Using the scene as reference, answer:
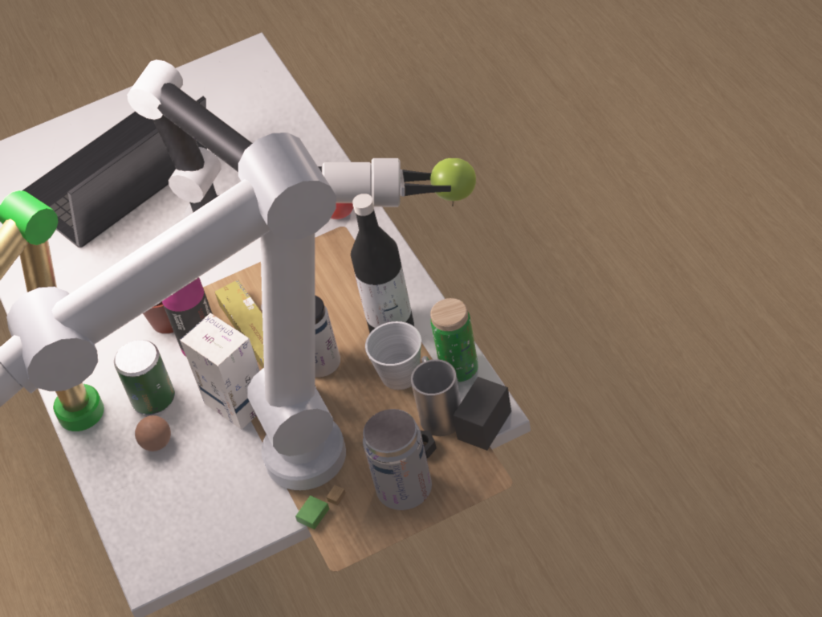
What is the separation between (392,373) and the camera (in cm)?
258.5

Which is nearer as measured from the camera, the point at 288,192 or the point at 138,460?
the point at 288,192

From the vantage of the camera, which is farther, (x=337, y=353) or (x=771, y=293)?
(x=771, y=293)

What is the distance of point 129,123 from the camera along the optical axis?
312.6 centimetres

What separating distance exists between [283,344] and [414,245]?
1555mm

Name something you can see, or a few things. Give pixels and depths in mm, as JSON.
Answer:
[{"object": "cup", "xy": [394, 353], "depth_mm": 2656}, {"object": "can", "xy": [144, 377], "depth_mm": 2594}]

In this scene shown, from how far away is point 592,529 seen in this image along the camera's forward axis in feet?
10.761

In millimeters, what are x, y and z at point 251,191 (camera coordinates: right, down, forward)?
(-208, -152, 2140)

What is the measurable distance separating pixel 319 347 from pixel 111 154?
716mm

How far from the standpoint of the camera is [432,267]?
380.0 centimetres

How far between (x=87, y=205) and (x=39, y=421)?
967mm

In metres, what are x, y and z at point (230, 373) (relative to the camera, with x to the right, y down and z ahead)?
(-0.278, 0.100, 2.530)

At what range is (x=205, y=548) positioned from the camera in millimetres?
2484

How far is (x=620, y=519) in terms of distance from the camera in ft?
10.783

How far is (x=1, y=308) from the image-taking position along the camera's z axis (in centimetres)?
390.9

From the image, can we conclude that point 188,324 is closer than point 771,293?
Yes

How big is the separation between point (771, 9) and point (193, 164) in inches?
78.54

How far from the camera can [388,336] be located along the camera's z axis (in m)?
2.633
